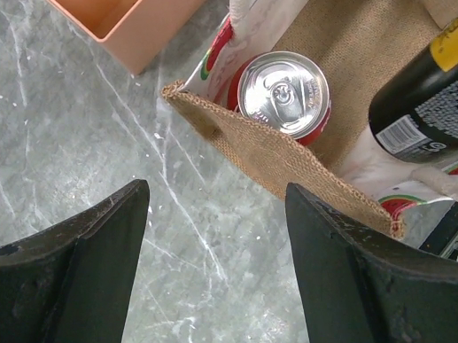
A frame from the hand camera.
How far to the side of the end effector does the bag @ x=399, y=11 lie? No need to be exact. Something like 16 centimetres right.
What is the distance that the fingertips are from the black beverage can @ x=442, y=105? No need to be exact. 11 centimetres away.
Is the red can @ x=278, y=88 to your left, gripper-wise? Nope
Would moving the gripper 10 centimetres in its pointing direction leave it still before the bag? Yep
